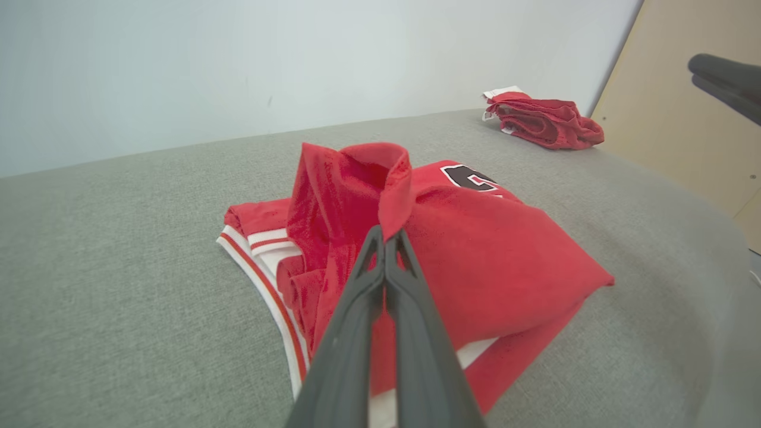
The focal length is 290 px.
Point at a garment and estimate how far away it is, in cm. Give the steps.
Position in the image: (548, 122)
Opposite edges: (489, 105), (603, 137)
Size in the image = sqrt((603 - 489)^2 + (137 - 105)^2) = 118 px
Actual size: about 17.9 cm
Depth = focal length * actual size / size in the image = 290 * 17.9 / 118 = 44.0 cm
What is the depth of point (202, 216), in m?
0.22
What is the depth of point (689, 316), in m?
0.22
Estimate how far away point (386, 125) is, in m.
0.43
